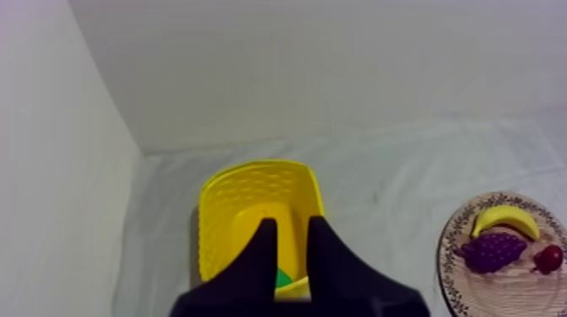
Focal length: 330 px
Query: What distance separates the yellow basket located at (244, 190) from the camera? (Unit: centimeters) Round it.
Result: It's about 60 cm away.
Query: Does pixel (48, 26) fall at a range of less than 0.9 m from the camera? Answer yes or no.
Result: Yes.
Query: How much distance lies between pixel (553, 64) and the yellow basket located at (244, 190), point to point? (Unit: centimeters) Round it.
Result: Straight line: 84 cm.
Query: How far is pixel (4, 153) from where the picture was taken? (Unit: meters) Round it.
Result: Estimated at 0.31 m.
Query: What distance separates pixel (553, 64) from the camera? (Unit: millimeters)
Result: 607 mm.
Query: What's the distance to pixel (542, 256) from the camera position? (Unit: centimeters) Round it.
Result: Somewhere near 45 cm.
